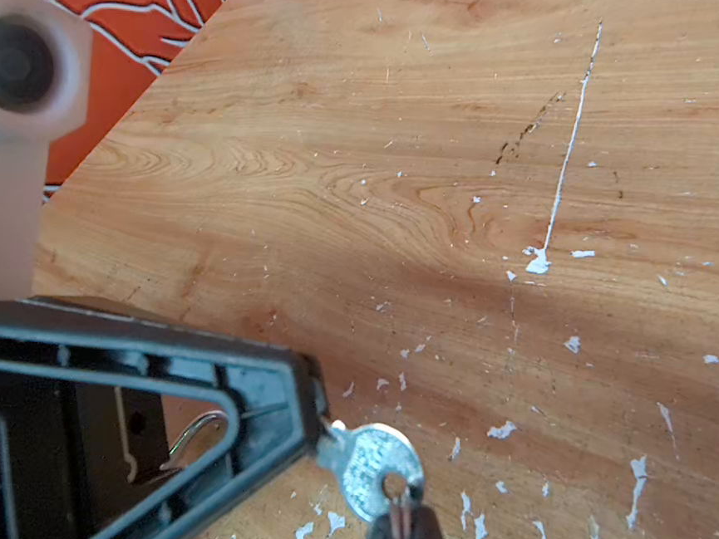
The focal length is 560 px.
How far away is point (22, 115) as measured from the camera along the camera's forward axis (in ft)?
0.471

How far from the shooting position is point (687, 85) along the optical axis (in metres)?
0.270

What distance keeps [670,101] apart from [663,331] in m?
0.125

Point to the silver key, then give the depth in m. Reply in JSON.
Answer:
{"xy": [371, 463], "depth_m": 0.108}

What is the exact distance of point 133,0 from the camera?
702mm

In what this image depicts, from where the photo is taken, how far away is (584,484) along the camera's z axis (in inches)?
7.92

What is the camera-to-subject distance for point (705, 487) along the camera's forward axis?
181mm

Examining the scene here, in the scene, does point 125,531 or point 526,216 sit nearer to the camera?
point 125,531

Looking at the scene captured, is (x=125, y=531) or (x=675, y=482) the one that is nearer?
(x=125, y=531)

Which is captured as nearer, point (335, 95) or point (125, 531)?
point (125, 531)

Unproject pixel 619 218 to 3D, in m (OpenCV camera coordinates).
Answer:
(0.121, -0.022, 0.250)

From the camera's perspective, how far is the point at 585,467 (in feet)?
0.668

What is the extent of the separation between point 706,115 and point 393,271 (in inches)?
6.83

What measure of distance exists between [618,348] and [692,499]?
0.184ft

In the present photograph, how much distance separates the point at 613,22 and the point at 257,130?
29.1cm

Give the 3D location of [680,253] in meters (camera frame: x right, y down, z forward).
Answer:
(0.136, -0.007, 0.227)

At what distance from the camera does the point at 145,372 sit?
0.111 meters

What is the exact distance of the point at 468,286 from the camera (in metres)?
0.275
